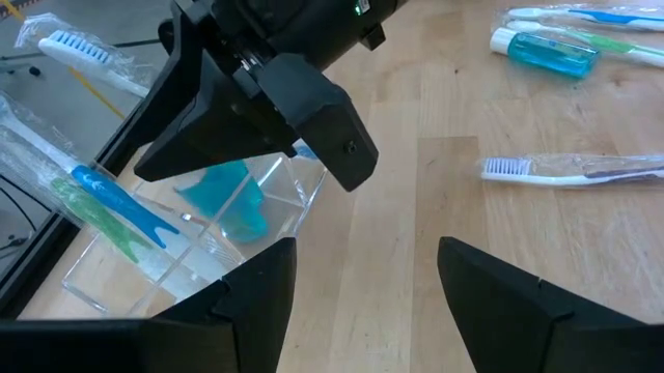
how far to strafe and how far to raise or lower to aim at the toothbrush at column 65, row 47
Answer in centimeters.
16 centimetres left, 7 centimetres up
Which direction, left or right, aligns the end effector with the small blue bottle at column 568, row 58?
right
How deep is the small blue bottle at column 568, row 58 relative to the fingertips, in the gripper's pointing direction? Answer in centimeters.
21 centimetres
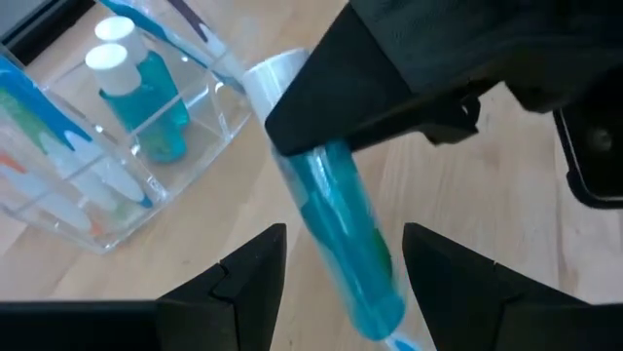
how far to strafe and how far to raise or lower to aim at the toothbrush at column 20, row 91
Answer in centimeters.
16 centimetres left, 4 centimetres up
Which direction, left or right, aligns the end effector with the small teal-filled bottle at column 132, row 97?
left
How deep is the small teal-filled bottle at column 132, row 97 relative to the fingertips, in the gripper's pointing direction? Answer in centimeters.
10 centimetres
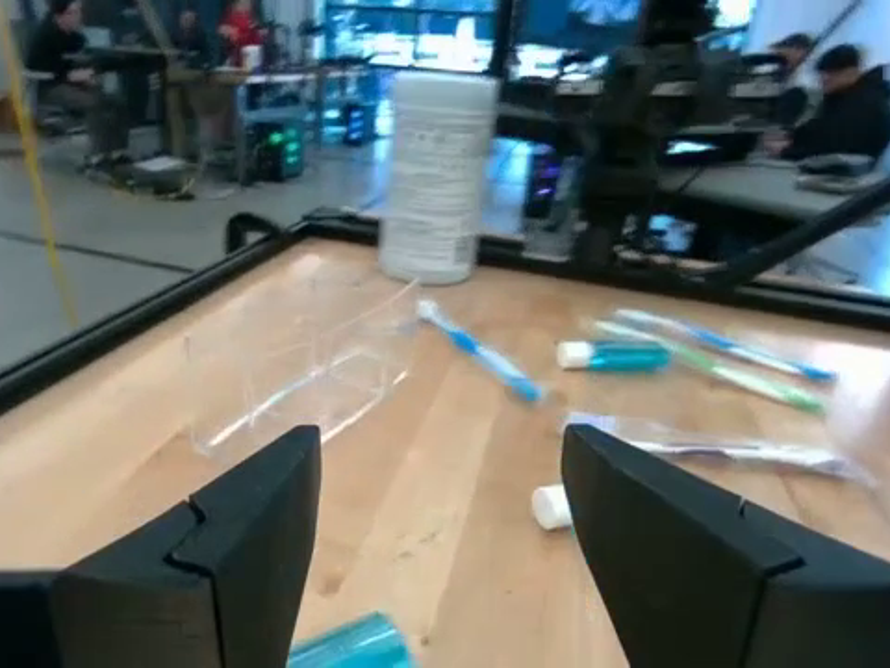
how far to strafe and how far to raise or lower to aim at the white cap at column 549, row 500
Answer in centimeters.
8 centimetres right, 13 centimetres down
Which direction, left or right, aligns the end effector with the small blue bottle at column 597, row 355?
right
How deep is the white cap at column 549, row 500 relative to the fingertips, in the gripper's pointing direction? Answer in centimeters.
18 centimetres
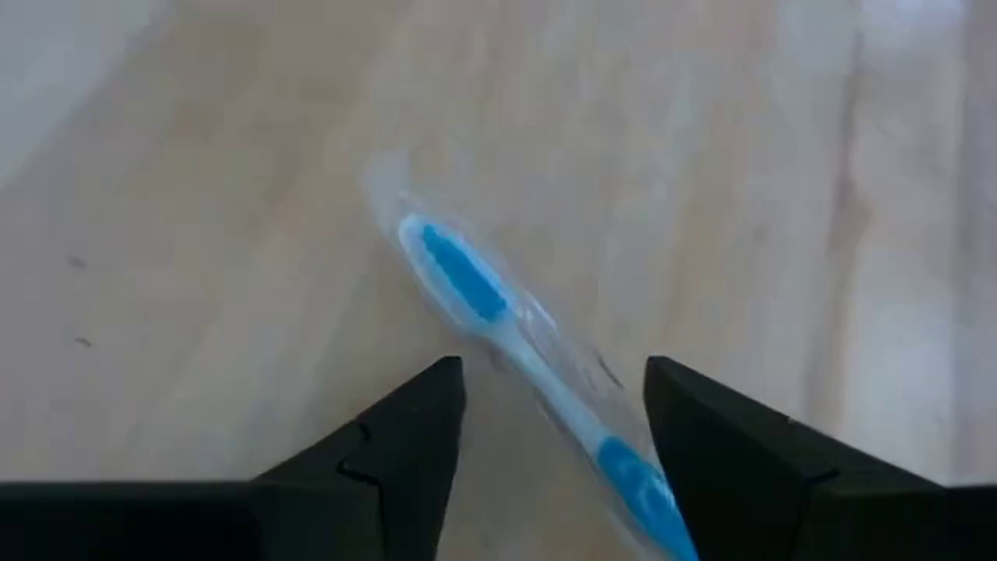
Which direction, left or right, aligns the end effector with the toothbrush?
left
